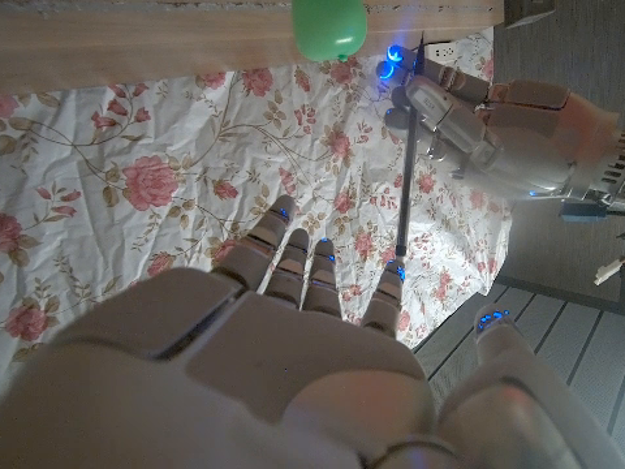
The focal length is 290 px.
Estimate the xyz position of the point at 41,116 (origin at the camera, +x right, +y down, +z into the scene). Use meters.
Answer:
(-0.366, -0.148, 0.468)

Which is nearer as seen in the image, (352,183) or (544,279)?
(352,183)

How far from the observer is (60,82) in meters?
0.44

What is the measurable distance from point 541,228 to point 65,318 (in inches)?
95.15

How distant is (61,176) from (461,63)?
3.175 feet

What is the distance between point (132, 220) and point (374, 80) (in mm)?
598

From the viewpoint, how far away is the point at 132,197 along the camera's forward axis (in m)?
0.53

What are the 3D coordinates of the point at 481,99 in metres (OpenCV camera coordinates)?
(0.150, -0.110, 0.242)

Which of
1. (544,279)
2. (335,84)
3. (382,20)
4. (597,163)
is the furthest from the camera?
(544,279)

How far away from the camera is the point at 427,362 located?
179.7cm

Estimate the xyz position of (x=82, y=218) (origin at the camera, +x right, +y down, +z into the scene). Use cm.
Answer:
(-34.2, -2.1, 50.3)

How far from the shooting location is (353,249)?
737 mm

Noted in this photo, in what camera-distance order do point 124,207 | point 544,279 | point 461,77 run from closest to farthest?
point 461,77 < point 124,207 < point 544,279

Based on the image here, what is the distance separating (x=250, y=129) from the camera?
60.4cm

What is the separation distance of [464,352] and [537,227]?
0.98 metres

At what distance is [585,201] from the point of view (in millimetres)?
210

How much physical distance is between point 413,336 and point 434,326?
11.0cm

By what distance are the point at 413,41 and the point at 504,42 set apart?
1.13 meters

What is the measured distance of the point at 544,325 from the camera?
1768 mm

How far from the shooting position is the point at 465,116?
0.20 m

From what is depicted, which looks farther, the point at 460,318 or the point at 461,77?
the point at 460,318

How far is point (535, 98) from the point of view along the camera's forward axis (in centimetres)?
21.6

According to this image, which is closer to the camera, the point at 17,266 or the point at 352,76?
the point at 17,266
